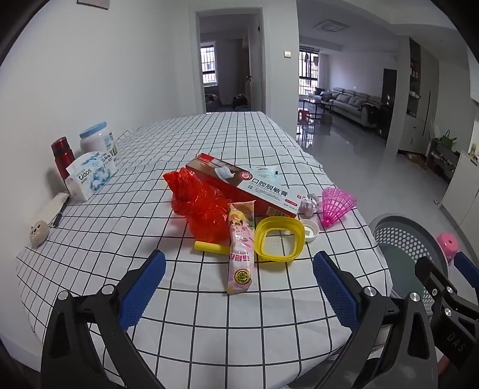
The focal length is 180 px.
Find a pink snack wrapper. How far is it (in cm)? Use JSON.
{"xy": [242, 212], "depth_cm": 26.1}
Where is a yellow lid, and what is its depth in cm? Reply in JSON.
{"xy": [271, 223], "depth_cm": 28.8}
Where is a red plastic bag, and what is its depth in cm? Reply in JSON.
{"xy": [198, 201], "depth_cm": 24.4}
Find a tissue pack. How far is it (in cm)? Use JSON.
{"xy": [90, 171], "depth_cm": 39.5}
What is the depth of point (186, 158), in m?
0.539
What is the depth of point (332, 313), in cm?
17.5
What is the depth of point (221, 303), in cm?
20.1
